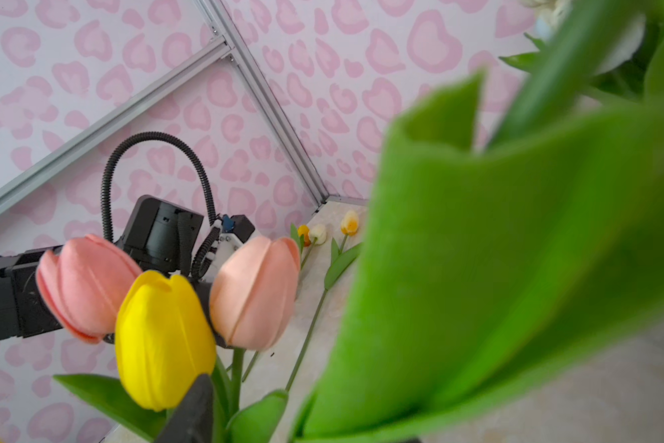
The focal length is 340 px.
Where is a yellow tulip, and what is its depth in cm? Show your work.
Position in the image: (163, 332)
Edge pixels: (115, 348), (211, 330)
Apparent size = sqrt((211 - 115)**2 + (348 - 330)**2) = 98 px
True size ~ 3.4 cm
Depth = focal length * true size / apparent size = 340 * 3.4 / 98 = 11.8 cm
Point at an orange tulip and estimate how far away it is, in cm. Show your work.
Position in the image: (257, 280)
Edge pixels: (213, 285), (295, 297)
Apparent size = sqrt((295 - 213)**2 + (297 - 285)**2) = 83 px
True size ~ 3.4 cm
Depth = focal length * true size / apparent size = 340 * 3.4 / 83 = 13.9 cm
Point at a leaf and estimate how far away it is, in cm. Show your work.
Position in the image: (253, 424)
Edge pixels: (228, 424), (269, 441)
Apparent size = sqrt((269 - 228)**2 + (441 - 424)**2) = 44 px
True size ~ 1.8 cm
Depth = focal length * true size / apparent size = 340 * 1.8 / 44 = 13.9 cm
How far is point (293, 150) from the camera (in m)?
0.790
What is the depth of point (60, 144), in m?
0.586
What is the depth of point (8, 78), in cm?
54.5
